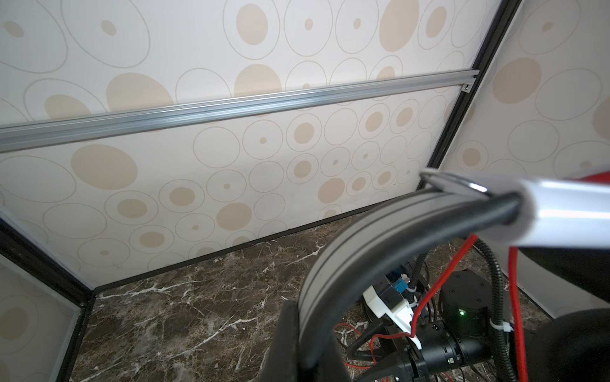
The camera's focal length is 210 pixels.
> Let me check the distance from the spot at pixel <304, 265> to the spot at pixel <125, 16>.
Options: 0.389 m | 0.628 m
0.628 m
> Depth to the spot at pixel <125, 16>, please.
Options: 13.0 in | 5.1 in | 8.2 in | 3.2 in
13.0 in
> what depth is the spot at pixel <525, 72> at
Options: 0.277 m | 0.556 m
0.556 m
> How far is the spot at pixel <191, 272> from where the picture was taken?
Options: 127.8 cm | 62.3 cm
62.3 cm
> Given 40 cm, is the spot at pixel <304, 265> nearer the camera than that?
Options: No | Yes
No
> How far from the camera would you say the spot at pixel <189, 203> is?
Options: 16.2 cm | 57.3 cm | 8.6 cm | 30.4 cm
57.3 cm
